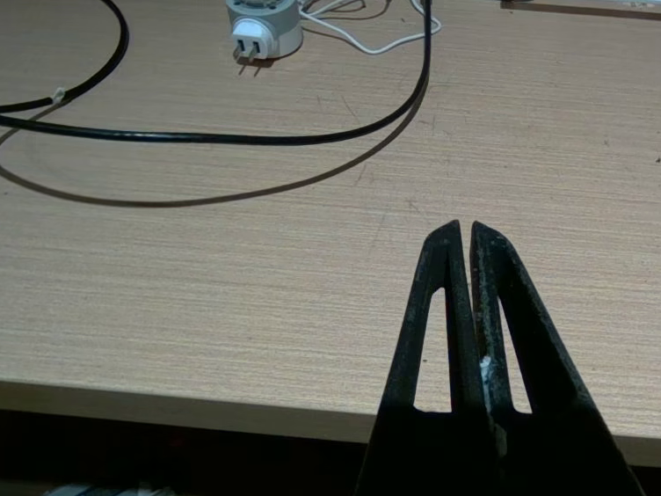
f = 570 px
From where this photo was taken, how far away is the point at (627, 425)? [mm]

265 mm

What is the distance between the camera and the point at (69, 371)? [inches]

12.4 in

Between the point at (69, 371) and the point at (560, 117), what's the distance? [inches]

14.5 in

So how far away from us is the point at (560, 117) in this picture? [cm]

41.9 cm

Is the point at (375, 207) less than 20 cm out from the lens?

No

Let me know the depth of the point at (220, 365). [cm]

30.9 cm

